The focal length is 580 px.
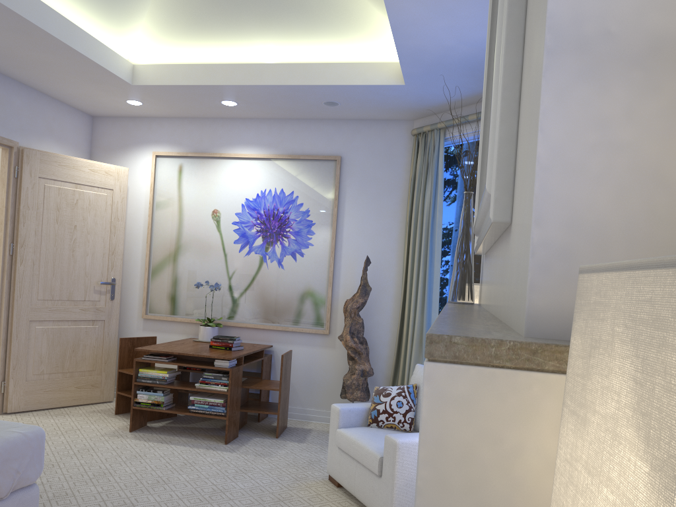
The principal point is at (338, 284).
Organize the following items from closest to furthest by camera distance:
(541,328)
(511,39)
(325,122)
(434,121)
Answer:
(541,328), (511,39), (434,121), (325,122)

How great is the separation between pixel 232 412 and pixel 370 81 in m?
2.46

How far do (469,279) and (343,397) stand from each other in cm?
291

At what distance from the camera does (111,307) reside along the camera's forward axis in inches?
196

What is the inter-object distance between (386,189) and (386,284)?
76 cm

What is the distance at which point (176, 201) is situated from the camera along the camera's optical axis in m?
5.08

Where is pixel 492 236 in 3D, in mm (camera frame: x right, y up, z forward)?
(290, 90, 1096)

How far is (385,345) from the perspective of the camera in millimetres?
4721

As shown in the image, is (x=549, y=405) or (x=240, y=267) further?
(x=240, y=267)

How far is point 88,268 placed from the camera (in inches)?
189

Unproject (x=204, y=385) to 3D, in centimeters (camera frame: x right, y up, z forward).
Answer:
(-93, -70, 408)

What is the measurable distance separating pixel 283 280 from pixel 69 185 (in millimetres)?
1862

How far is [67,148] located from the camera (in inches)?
195

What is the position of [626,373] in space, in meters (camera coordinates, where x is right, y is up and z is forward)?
(0.17, -0.05, 0.34)

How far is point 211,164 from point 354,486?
3.08 meters

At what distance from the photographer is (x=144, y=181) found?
515cm

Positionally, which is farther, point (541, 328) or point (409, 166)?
point (409, 166)

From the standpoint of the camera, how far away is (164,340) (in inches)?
201

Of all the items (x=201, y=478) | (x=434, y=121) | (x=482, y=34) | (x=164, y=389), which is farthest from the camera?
(x=434, y=121)

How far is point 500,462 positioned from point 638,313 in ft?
0.94

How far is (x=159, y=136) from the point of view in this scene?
16.8 ft

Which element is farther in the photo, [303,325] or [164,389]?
[303,325]

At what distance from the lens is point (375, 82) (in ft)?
12.8
